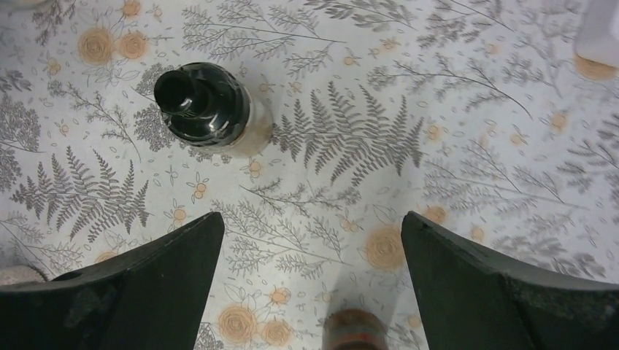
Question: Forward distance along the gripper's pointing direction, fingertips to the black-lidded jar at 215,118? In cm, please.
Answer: 7.8 cm

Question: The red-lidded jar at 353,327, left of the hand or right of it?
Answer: right

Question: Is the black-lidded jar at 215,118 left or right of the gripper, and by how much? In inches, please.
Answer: left 2.4 in

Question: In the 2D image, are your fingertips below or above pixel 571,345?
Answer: above

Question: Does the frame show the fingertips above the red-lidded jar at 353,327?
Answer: yes

